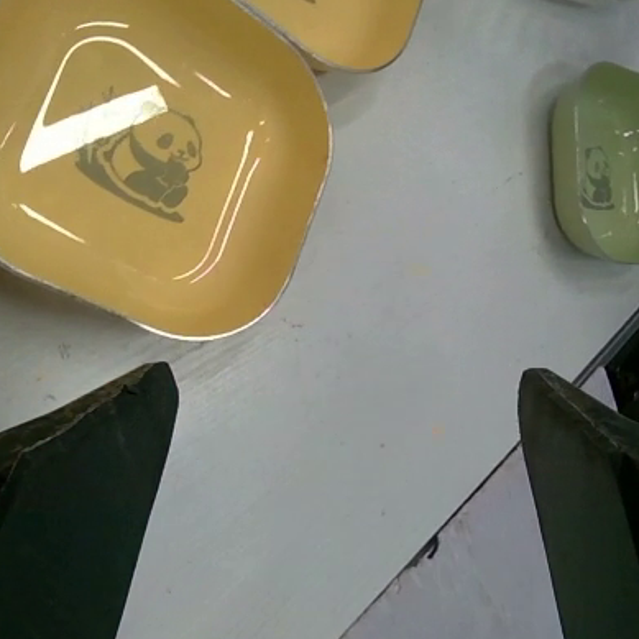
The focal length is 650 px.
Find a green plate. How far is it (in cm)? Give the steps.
Pixel: (615, 130)
Edges: (617, 66), (617, 260)
Size in the image = 260 - 66 = 194 px
Real size: about 14.3 cm
Depth = focal length * real size / size in the image = 650 * 14.3 / 194 = 47.9 cm
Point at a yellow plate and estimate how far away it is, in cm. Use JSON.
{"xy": [133, 137], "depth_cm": 27.8}
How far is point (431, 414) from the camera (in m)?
0.385
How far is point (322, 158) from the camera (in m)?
0.300
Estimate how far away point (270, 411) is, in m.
0.318
